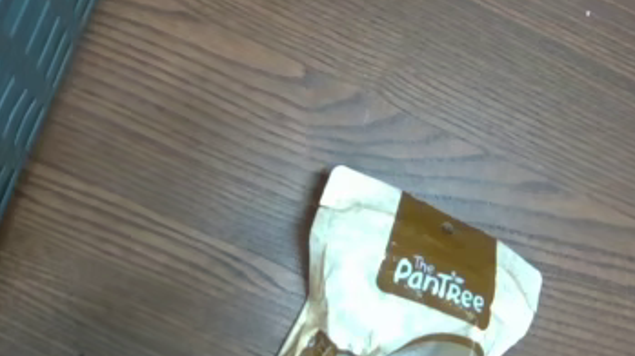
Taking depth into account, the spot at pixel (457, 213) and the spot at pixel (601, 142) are 12cm apart.
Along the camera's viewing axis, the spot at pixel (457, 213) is 39cm out.
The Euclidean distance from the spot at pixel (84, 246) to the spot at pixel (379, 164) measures 19cm.
